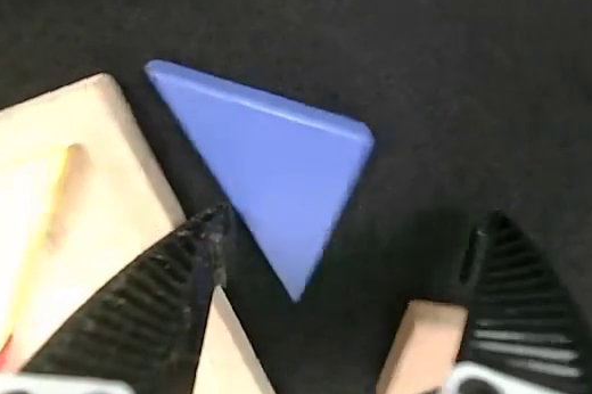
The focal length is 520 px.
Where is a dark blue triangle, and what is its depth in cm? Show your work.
Pixel: (274, 159)
Edge pixels: (219, 183), (330, 112)
Apparent size = sqrt((330 - 219)^2 + (183 - 112)^2) = 132 px
Actual size ≈ 3.1 cm
Depth = focal length * actual size / apparent size = 520 * 3.1 / 132 = 12.2 cm
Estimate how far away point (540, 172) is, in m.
0.13
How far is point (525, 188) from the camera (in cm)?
12.9
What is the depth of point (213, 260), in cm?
11.6
